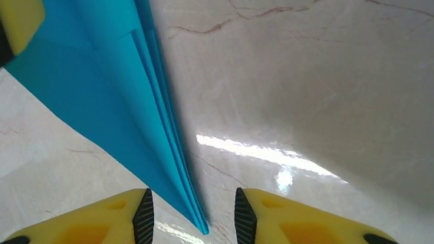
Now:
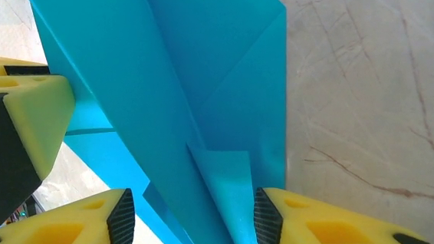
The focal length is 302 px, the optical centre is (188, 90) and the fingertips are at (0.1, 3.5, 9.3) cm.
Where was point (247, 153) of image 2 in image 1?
[131, 37]
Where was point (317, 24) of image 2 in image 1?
out of view
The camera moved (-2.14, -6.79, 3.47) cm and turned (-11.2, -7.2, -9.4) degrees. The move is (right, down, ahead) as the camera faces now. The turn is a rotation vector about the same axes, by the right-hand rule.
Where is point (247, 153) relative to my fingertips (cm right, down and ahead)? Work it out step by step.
Same point in image 1: (131, 37)
Lens distortion: small
Without the rotation = (131, 37) rotated by (11.2, 7.2, 9.4) degrees = (182, -31)
Shift in y = -31 - 153 = -184 px
Pixels from centre = -31 - 90 = -121 px
Depth = (focal length * move down - pixels from centre * move ahead) / shift = (302 * (-6.79) - (-121) * 3.47) / (-184) = (-2050.58 - (-419.87)) / (-184) = -1630.71 / (-184) = 8.9 cm
Right of the camera = (x - centre x) * depth / focal length = (247 - 188) * 8.9 / 302 = 1.7 cm
Down from the camera = (y - centre y) * depth / focal length = (153 - 90) * 8.9 / 302 = 1.9 cm
From the fingertips = (right, down, depth) - fingertips = (1.7, 1.9, 8.9) - (0.1, 3.5, 9.3) = (1.6, -1.6, -0.4) cm
Would closing now pinch that exact spot? maybe
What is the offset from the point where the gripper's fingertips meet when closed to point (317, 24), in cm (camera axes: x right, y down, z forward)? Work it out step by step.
Same point in image 1: out of view, so can't triangulate
Depth ~ 7.7 cm
Right of the camera = (x - centre x) * depth / focal length = (317 - 188) * 7.7 / 302 = 3.3 cm
Down from the camera = (y - centre y) * depth / focal length = (24 - 90) * 7.7 / 302 = -1.7 cm
From the fingertips = (right, down, depth) - fingertips = (3.3, -1.7, 7.7) - (0.1, 3.5, 9.3) = (3.2, -5.2, -1.6) cm
Would closing now pinch that exact spot? no
